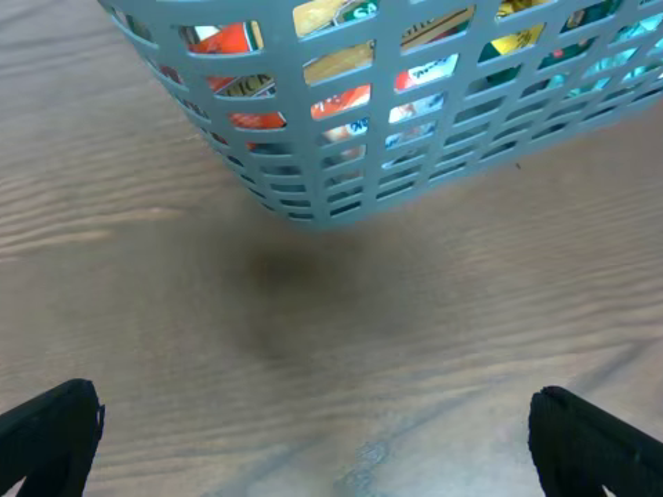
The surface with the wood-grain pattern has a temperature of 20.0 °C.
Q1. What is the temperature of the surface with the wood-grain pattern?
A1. 20.0 °C

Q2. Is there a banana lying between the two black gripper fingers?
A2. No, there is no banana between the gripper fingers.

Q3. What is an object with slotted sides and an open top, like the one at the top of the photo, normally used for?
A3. It is normally used for holding and storing small items.

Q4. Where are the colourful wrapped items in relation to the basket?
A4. The colourful wrapped items are inside the basket.

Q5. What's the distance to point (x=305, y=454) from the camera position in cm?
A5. 28.4

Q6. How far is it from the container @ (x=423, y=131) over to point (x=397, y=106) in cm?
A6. 4.1

